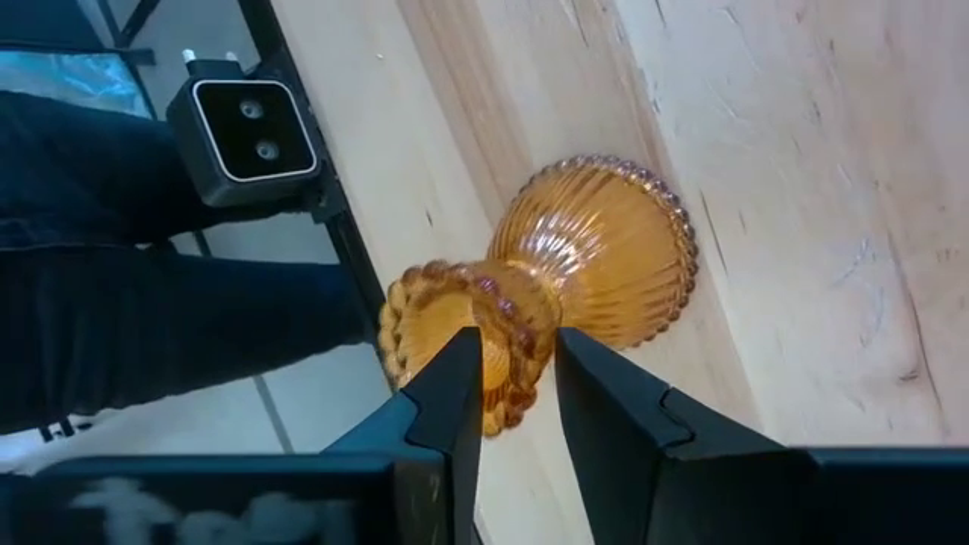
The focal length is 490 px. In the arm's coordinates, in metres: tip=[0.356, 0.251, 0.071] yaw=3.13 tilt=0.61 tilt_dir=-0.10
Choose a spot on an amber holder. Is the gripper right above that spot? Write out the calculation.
Amber holder: at (568, 280)
Going straight down, the gripper lands at: (530, 355)
Offset right in the picture: about -0.007 m, ignoring height (the point only appears right of the landing spot because of the viewpoint)
Offset up in the picture: about 0.007 m
Picture right, in the arm's axes = (cos(yaw), sin(yaw)) = (cos(3.13), sin(3.13)) = (-1.000, 0.012)
Picture up, in the arm's axes = (-sin(yaw), cos(yaw)) = (-0.012, -1.000)
Move = offset right * picture right + offset up * picture up = -0.007 * (-1.000, 0.012) + 0.007 * (-0.012, -1.000) = (0.007, -0.007) m
Target = tip + move = (0.356, 0.251) + (0.007, -0.007) = (0.363, 0.244) m
Distance to move = sqrt(0.007^2 + (-0.007)^2) = 0.010 m
Lined up (within 0.02 m)? 0.010 < 0.02, so yes
